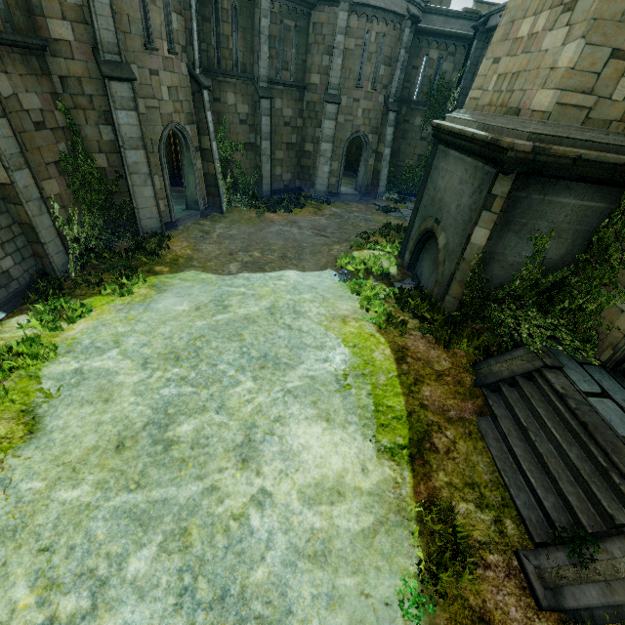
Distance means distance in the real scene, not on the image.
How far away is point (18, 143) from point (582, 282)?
48.7 feet

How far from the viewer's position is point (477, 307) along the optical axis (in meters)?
8.84

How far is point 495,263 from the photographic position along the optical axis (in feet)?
27.1

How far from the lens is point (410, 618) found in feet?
13.5

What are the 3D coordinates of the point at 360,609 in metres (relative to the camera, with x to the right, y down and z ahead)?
(0.65, 3.98, 4.18)

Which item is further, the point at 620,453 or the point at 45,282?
the point at 45,282

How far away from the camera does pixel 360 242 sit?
13484 mm

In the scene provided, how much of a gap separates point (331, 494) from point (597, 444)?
15.9ft

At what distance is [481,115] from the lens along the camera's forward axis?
855cm

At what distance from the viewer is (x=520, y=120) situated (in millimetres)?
7020

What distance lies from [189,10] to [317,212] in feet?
31.7

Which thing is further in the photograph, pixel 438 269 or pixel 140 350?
pixel 438 269

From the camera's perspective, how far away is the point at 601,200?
7.31 metres

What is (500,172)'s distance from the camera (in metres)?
7.16

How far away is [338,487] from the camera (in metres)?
5.29

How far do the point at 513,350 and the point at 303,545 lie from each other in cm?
637

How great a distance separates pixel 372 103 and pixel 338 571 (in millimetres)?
22262

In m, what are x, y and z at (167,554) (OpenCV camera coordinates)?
(-2.01, 3.35, 4.33)

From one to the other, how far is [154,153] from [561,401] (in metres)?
15.0

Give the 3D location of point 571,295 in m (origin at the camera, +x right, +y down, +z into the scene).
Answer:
(6.97, -0.46, 8.40)

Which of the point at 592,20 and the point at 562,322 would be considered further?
the point at 562,322

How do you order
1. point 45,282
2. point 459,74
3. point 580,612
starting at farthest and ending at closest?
1. point 459,74
2. point 45,282
3. point 580,612

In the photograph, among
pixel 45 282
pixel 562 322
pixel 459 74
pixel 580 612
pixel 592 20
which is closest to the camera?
pixel 580 612
